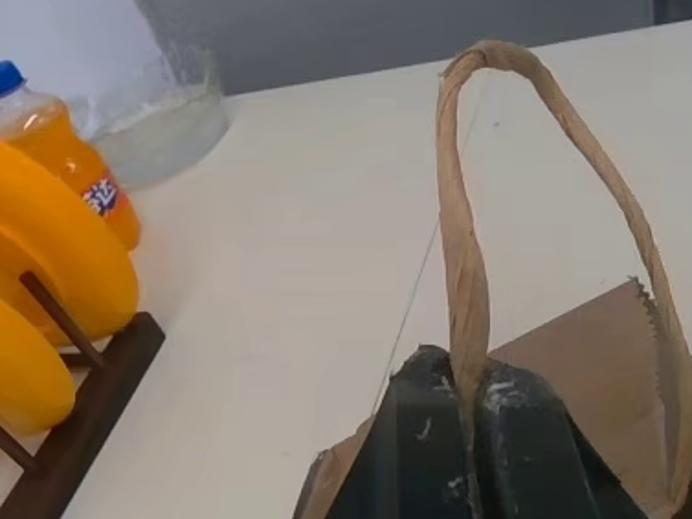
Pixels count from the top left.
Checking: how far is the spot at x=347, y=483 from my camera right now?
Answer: 0.069 metres
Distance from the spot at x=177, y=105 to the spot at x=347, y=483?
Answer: 0.612 metres
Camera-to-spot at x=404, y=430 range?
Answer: 0.071 metres
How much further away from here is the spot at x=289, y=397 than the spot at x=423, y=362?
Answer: 0.307 metres
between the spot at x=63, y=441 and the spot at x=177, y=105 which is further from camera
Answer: The spot at x=177, y=105
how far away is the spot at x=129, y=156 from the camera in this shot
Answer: 0.626 metres
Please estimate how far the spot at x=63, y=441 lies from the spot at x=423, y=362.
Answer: 0.361 metres
